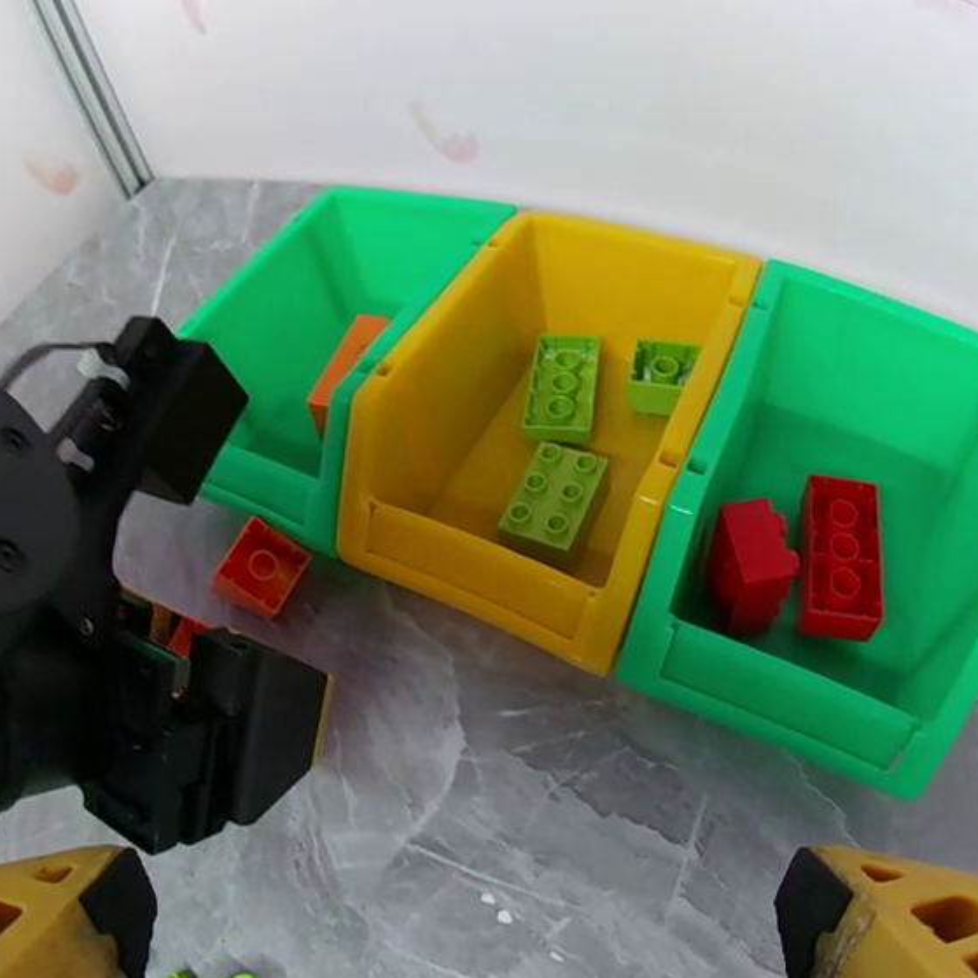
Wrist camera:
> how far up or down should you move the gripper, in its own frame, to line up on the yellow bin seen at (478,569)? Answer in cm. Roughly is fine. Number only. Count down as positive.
5
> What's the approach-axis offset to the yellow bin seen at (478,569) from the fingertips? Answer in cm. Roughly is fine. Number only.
17
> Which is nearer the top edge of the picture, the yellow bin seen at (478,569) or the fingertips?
the yellow bin seen at (478,569)
